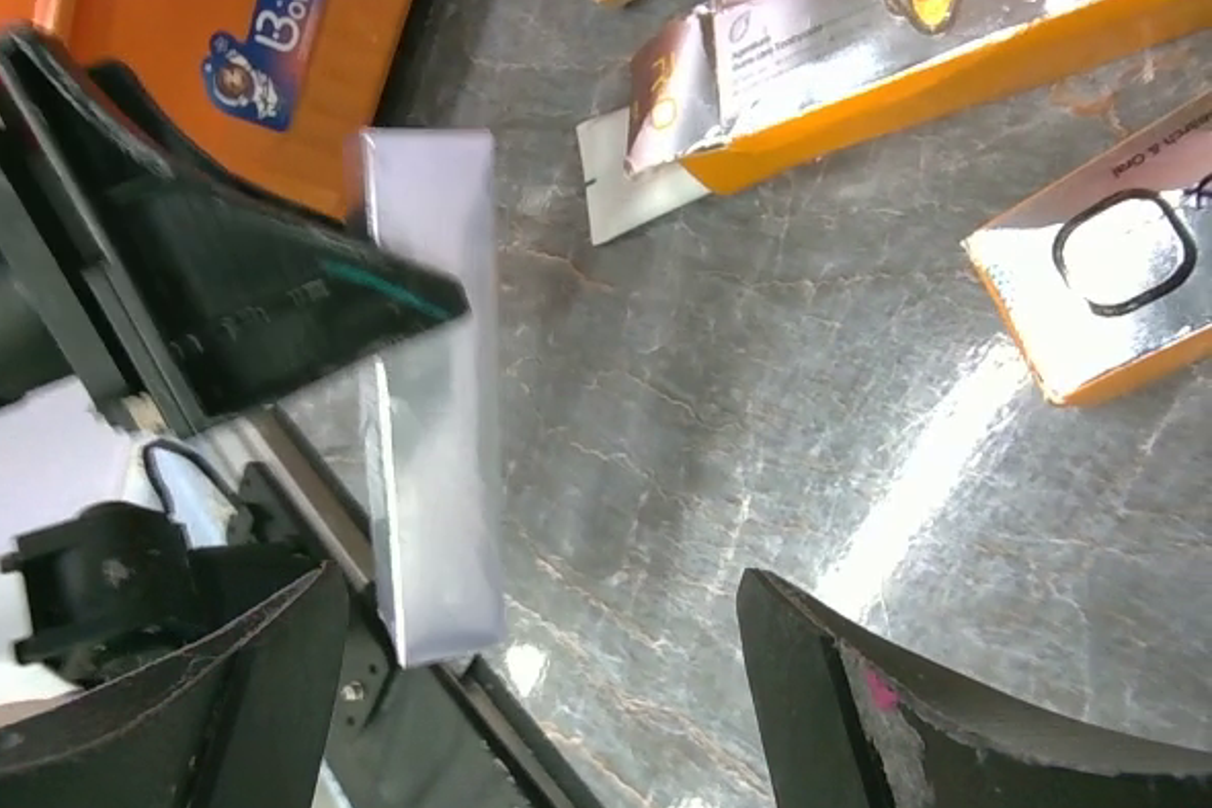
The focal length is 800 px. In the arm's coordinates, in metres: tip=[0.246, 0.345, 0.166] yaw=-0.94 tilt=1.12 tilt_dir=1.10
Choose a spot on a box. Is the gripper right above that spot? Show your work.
Box: at (1096, 271)
Spot straight below the gripper: (860, 565)
Offset right in the picture ≈ 0.074 m
Offset up in the picture ≈ 0.070 m
Picture right, in the arm's axes = (cos(yaw), sin(yaw)) = (cos(-0.94), sin(-0.94)) = (0.590, -0.808)
Picture up, in the arm's axes = (-sin(yaw), cos(yaw)) = (0.808, 0.590)
Move = offset right * picture right + offset up * picture up = 0.074 * (0.590, -0.808) + 0.070 * (0.808, 0.590) = (0.100, -0.018) m
New position = tip + move = (0.246, 0.345) + (0.100, -0.018) = (0.346, 0.327) m
Length of the move = sqrt(0.100^2 + (-0.018)^2) = 0.102 m
Lined up (within 0.02 m)? 0.102 >= 0.02, so no
